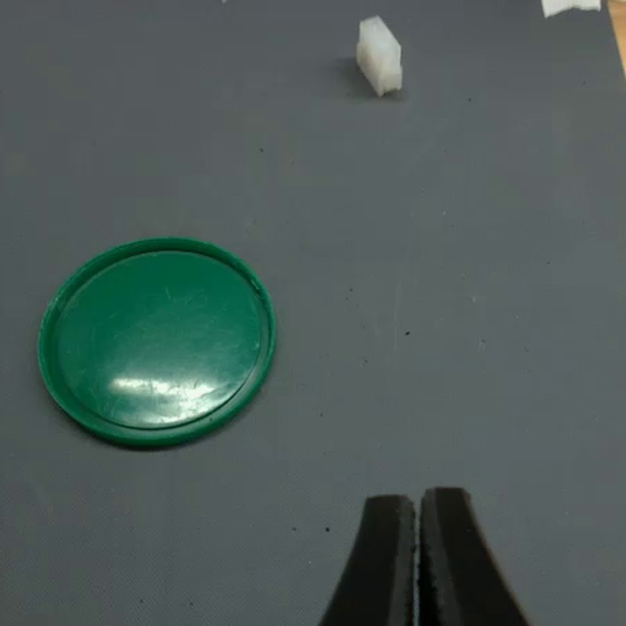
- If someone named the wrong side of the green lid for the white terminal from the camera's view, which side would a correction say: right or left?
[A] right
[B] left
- [A]
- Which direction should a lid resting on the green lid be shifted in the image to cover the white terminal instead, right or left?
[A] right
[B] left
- [A]
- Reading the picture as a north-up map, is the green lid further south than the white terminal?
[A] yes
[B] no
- [A]
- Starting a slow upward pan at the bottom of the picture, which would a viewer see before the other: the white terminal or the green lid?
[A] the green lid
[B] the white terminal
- [A]
